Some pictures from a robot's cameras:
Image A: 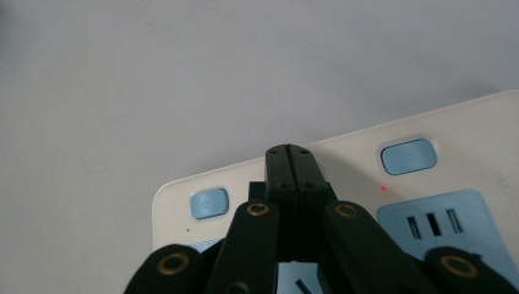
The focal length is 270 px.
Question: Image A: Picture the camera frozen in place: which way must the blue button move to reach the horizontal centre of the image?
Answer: Left.

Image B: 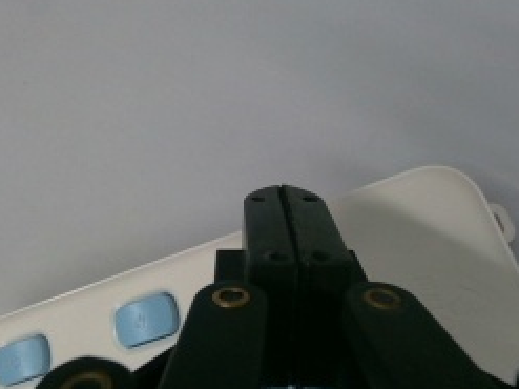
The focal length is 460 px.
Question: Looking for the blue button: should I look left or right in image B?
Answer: Left.

